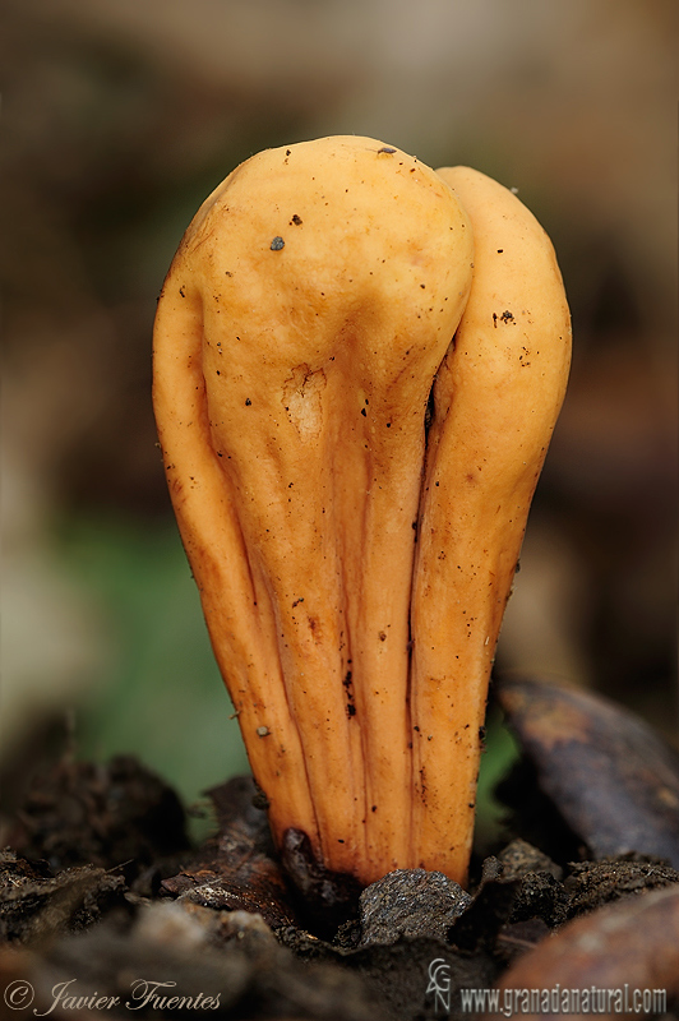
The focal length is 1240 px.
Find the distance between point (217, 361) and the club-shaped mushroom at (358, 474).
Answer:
about 2.3 cm
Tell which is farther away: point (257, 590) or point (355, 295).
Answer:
point (257, 590)
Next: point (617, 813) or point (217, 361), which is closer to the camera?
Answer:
point (217, 361)
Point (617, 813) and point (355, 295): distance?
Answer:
about 9.1 cm
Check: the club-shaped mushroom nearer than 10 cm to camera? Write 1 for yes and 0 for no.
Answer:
0
